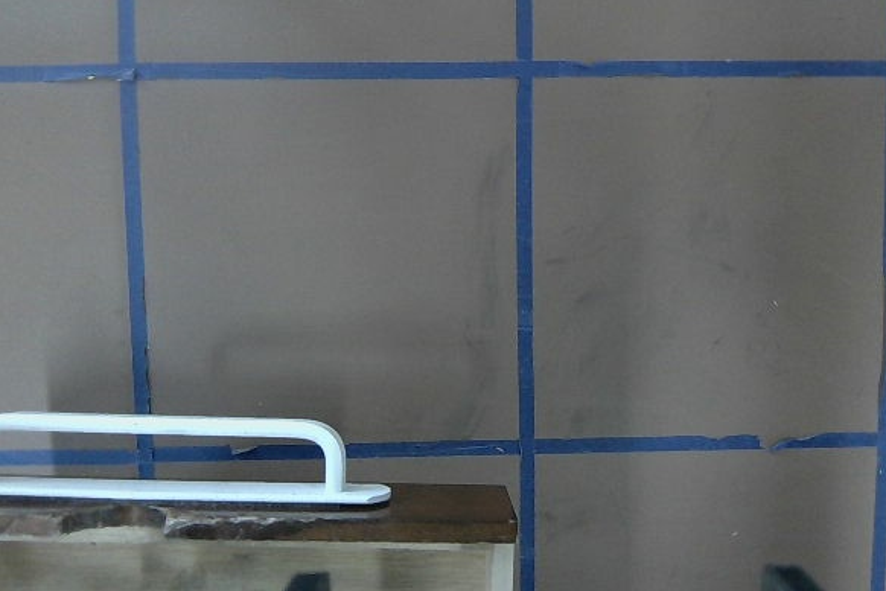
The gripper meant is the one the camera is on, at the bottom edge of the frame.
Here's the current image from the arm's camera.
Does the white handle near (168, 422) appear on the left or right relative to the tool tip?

left

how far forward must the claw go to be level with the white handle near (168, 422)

152 mm

